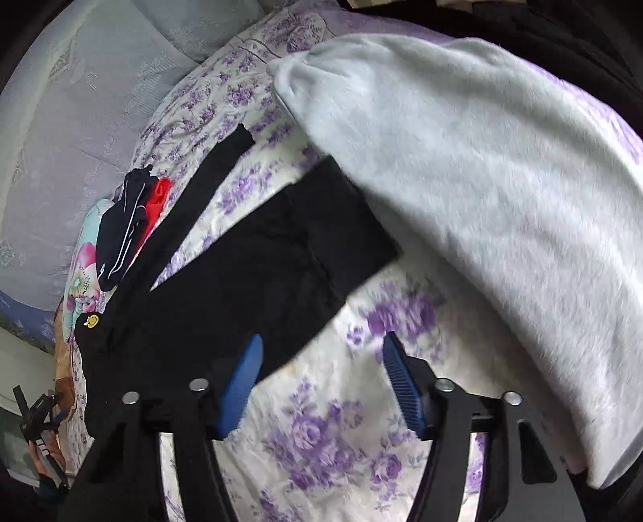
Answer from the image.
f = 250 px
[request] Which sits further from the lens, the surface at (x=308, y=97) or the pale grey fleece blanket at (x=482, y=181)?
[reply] the surface at (x=308, y=97)
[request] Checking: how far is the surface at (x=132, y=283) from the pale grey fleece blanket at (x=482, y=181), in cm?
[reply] 46.5 cm
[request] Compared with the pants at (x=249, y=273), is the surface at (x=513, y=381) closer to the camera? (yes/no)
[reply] yes
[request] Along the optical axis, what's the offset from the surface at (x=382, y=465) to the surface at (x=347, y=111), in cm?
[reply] 8.8 cm
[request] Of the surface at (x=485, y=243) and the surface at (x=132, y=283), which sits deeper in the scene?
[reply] the surface at (x=132, y=283)
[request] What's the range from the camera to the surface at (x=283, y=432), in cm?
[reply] 13.7 cm
